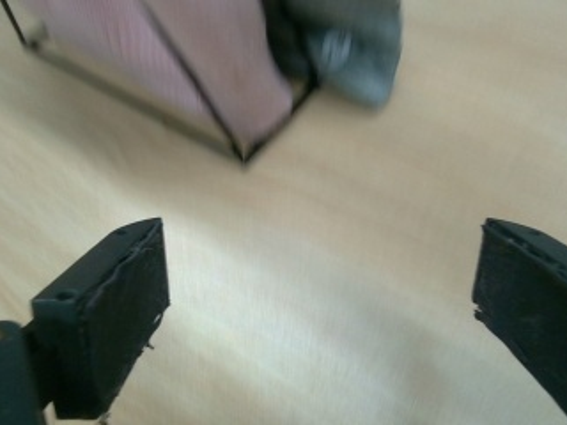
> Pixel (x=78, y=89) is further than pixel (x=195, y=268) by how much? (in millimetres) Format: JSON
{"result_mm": 70}
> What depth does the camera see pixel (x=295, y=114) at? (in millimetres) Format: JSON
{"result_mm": 204}
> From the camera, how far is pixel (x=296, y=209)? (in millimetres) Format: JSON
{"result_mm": 170}
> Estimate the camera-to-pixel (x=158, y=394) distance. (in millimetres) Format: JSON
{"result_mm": 133}
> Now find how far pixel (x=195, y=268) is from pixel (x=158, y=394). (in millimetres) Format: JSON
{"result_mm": 49}
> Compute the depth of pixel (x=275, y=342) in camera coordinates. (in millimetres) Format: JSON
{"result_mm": 139}
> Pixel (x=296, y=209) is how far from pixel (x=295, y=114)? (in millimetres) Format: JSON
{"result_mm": 61}
